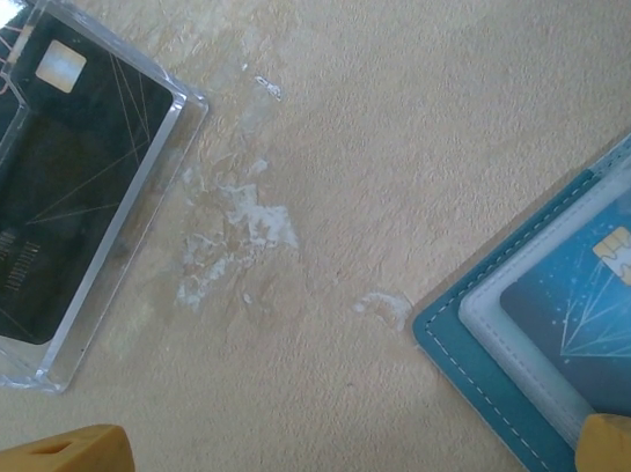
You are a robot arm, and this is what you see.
Are the gripper's fingertips right or left of the dark card seen at (x=73, y=197) from this viewpoint?

right

Quick question: up or down in the image to get the gripper away from the dark card seen at (x=73, y=197)?

down

